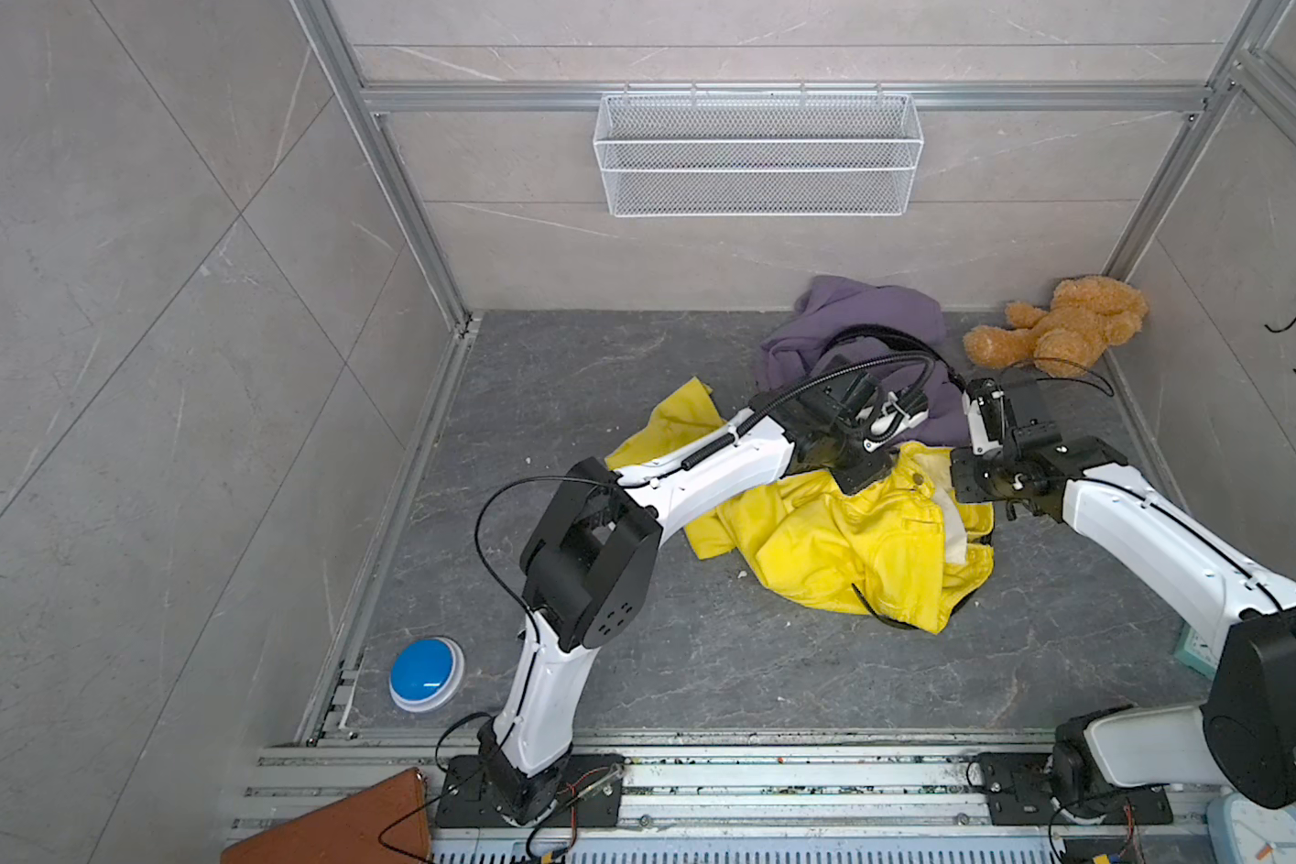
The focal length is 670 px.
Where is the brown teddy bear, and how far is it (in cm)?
(1085, 318), 110.9 cm
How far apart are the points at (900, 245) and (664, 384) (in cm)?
47.6
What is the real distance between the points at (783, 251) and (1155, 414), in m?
0.680
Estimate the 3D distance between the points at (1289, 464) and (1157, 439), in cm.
28.0
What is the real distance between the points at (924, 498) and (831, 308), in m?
0.432
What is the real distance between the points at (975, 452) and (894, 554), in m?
0.168
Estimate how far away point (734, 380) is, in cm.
113.7
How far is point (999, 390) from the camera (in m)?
0.698
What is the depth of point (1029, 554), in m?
0.940
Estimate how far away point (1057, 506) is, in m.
0.611
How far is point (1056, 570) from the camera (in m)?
0.926
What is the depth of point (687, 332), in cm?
120.9
